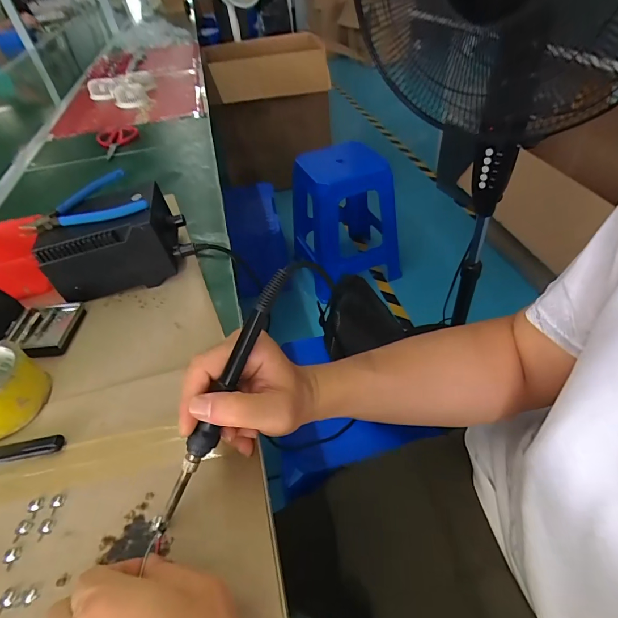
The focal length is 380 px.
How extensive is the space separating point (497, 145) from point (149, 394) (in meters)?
0.673

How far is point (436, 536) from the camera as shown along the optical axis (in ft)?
1.301

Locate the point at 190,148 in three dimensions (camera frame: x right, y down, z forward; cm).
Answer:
(-25.8, -35.0, 82.9)

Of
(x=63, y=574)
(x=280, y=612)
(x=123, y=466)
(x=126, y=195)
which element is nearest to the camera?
(x=280, y=612)

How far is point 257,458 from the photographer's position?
31.4 cm

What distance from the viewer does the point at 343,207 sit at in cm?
174.3

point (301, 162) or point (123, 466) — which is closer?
point (123, 466)

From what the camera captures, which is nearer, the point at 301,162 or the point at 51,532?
the point at 51,532

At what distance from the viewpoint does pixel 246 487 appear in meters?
0.302

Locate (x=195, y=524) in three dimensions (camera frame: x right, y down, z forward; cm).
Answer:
(-8.5, 16.1, 28.6)

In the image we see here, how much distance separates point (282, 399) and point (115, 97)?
115.1cm

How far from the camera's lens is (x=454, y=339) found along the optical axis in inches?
14.86

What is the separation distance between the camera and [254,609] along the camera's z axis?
242 millimetres

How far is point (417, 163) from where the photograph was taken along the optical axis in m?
2.453

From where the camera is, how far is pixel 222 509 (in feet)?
0.960

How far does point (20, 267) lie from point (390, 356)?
43.9 cm

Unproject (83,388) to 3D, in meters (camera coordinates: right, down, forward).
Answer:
(-0.224, 0.079, 0.380)

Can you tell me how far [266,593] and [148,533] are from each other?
9.7 cm

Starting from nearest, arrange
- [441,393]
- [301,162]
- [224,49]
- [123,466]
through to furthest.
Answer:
[123,466] < [441,393] < [301,162] < [224,49]

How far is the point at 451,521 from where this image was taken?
0.398m

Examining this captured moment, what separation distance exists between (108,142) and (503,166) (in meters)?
0.834

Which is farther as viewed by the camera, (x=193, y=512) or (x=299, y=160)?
(x=299, y=160)

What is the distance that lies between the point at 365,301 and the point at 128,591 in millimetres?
582
